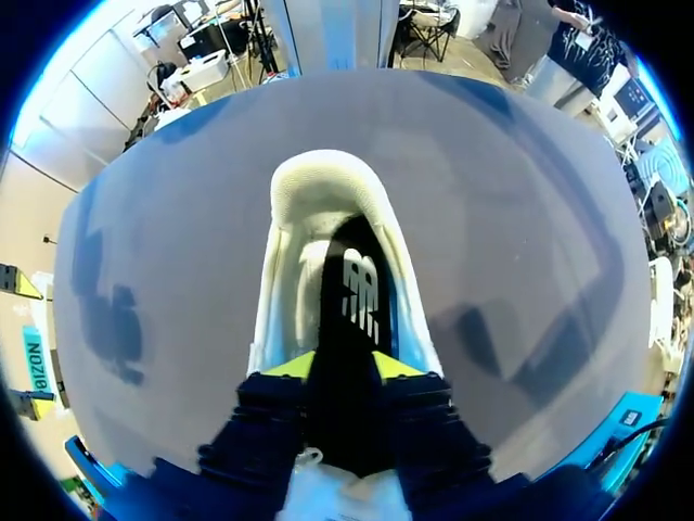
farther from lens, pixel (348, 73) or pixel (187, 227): pixel (348, 73)
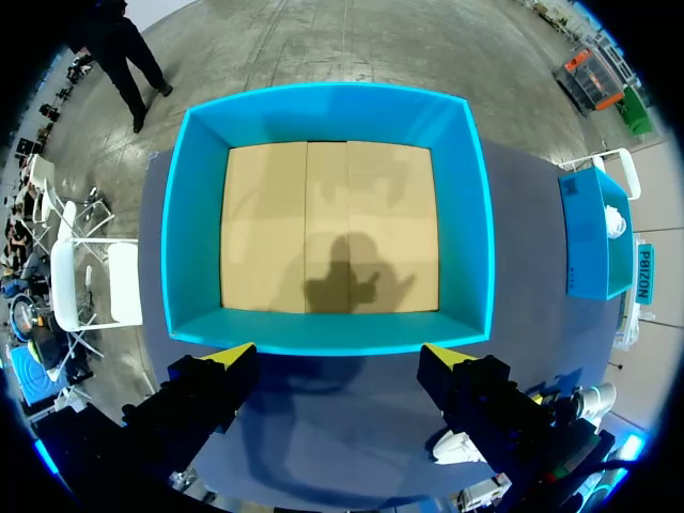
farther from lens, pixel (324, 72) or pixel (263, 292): pixel (324, 72)
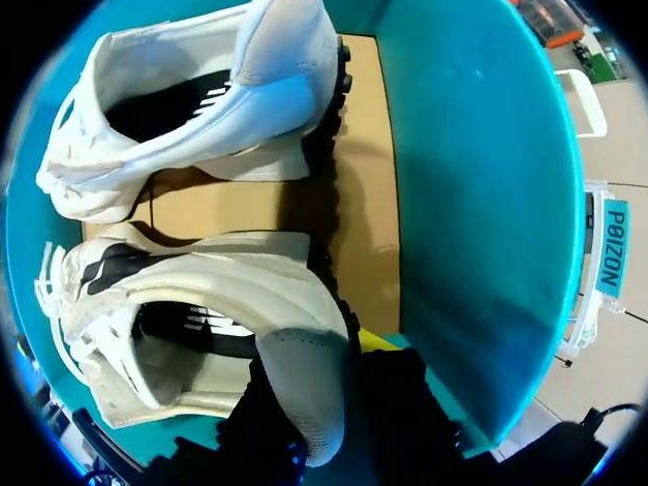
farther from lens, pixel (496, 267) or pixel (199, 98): pixel (199, 98)
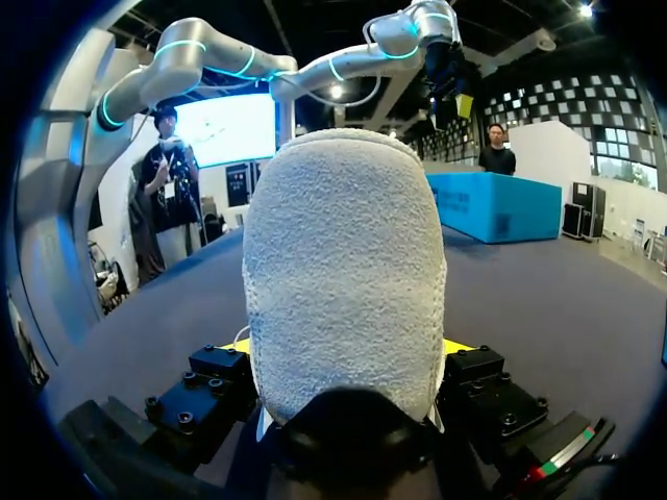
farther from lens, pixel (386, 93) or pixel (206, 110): pixel (386, 93)
